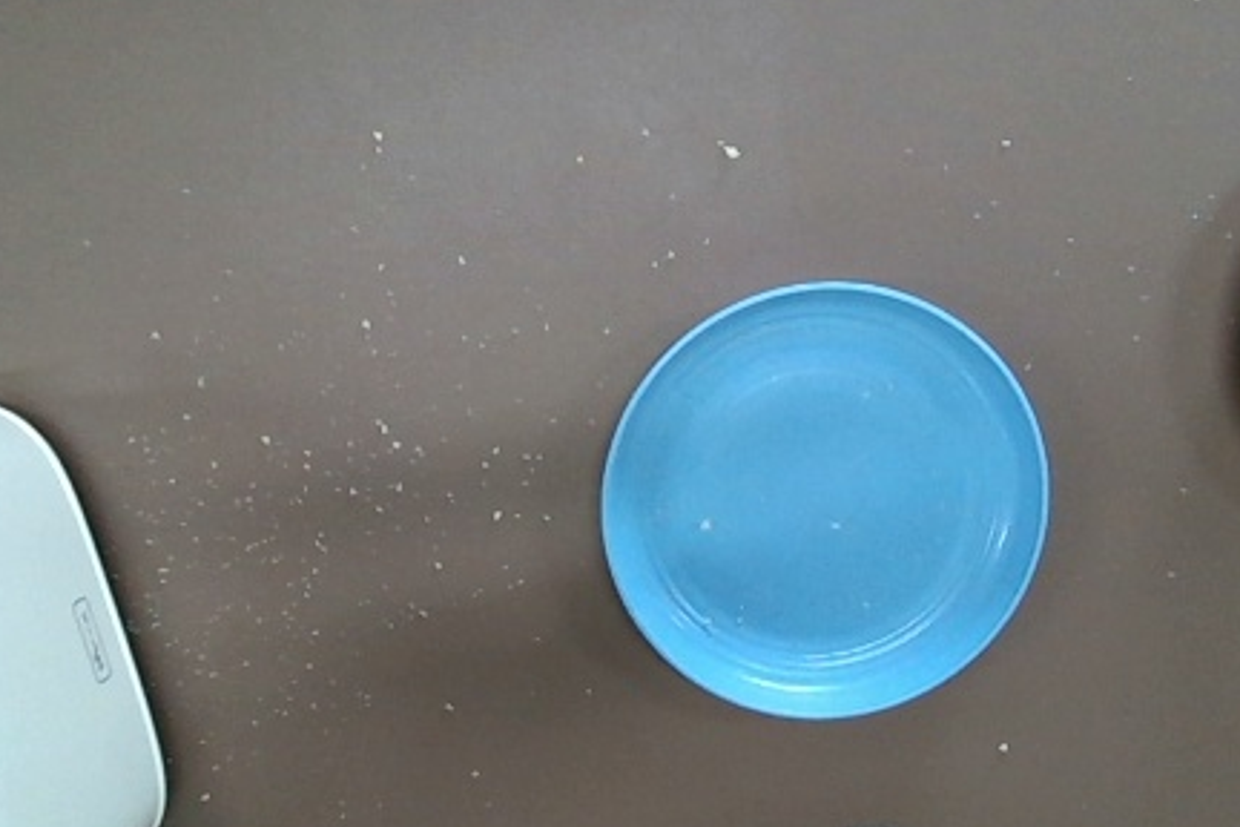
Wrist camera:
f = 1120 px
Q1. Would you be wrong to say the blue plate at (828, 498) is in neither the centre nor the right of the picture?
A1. yes

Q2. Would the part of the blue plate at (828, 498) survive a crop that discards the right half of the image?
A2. no

